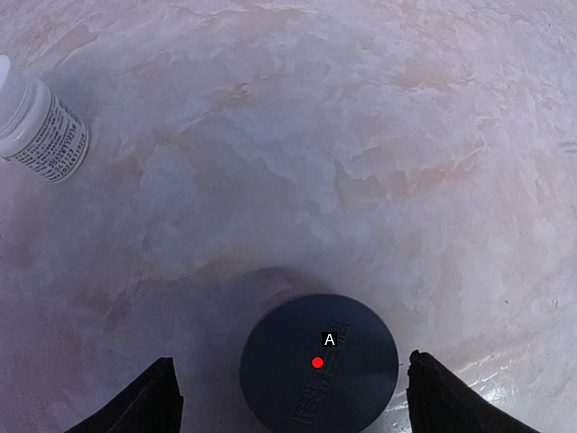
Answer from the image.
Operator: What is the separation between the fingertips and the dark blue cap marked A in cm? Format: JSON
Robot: {"result_cm": 1.0}
